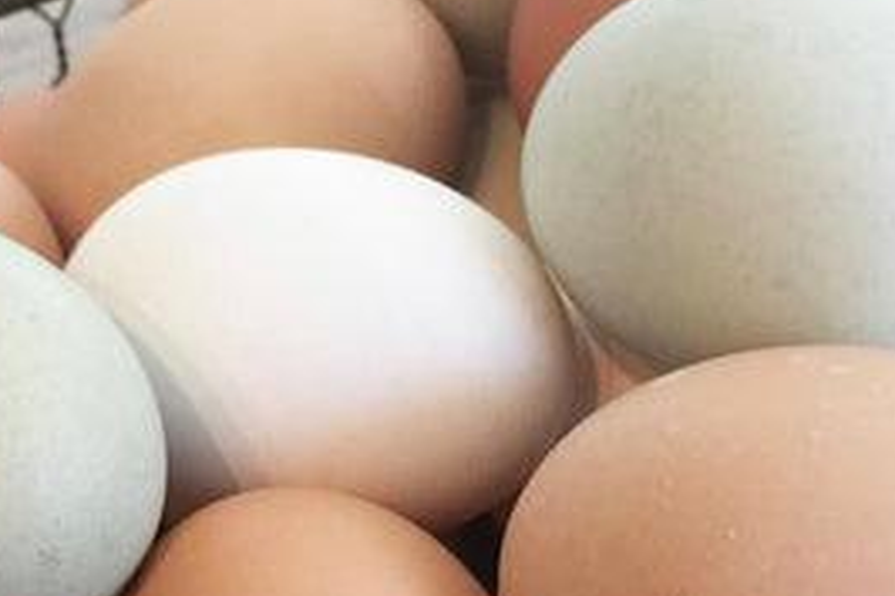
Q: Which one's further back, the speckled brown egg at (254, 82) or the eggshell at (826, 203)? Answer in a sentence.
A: Looking at the speckled brown egg at (254, 82) and the eggshell at (826, 203), the one further back is the speckled brown egg.
